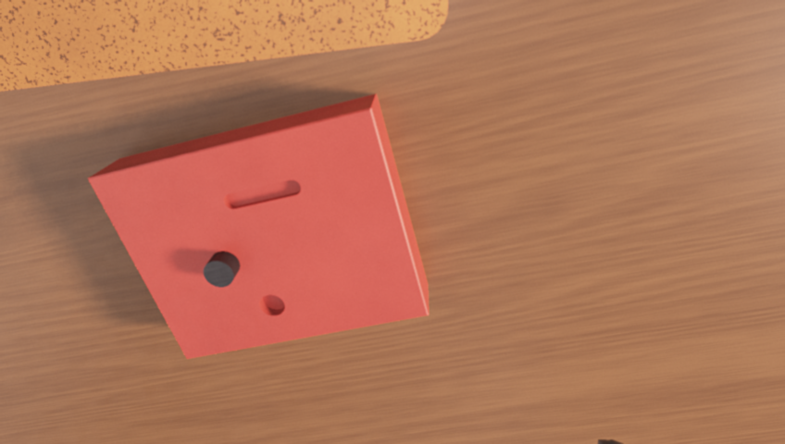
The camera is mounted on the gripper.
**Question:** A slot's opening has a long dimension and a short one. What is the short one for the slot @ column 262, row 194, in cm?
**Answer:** 0.6

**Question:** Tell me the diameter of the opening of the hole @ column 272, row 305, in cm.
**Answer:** 1.0

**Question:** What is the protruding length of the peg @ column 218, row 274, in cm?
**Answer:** 0.8

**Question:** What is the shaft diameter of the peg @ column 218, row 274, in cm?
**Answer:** 1.1

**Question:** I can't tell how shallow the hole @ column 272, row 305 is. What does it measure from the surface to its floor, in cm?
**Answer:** 0.5

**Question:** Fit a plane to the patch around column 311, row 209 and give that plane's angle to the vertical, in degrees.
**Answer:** 90

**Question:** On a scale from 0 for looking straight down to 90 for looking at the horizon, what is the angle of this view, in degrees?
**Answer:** 26

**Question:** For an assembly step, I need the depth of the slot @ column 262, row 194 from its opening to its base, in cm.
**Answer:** 0.3

